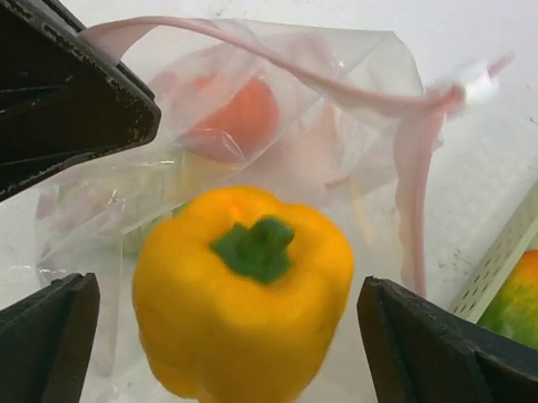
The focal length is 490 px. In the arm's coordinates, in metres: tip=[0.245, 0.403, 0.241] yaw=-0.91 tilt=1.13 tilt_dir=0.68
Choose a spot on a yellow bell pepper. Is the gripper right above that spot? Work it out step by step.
Yellow bell pepper: at (242, 277)
Going straight down, the gripper lands at: (227, 286)
Gap right in the picture ≈ 0.005 m
Gap up in the picture ≈ 0.002 m
Picture right, in the arm's axes = (cos(yaw), sin(yaw)) = (cos(-0.91), sin(-0.91)) = (0.614, -0.790)
Picture up, in the arm's axes = (-sin(yaw), cos(yaw)) = (0.790, 0.614)
Move = gap right * picture right + gap up * picture up = 0.005 * (0.614, -0.790) + 0.002 * (0.790, 0.614) = (0.005, -0.003) m
Goal = tip + move = (0.245, 0.403) + (0.005, -0.003) = (0.250, 0.400) m
Length of the move = sqrt(0.005^2 + (-0.003)^2) = 0.006 m
Lined up (within 0.02 m)? 0.006 < 0.02, so yes
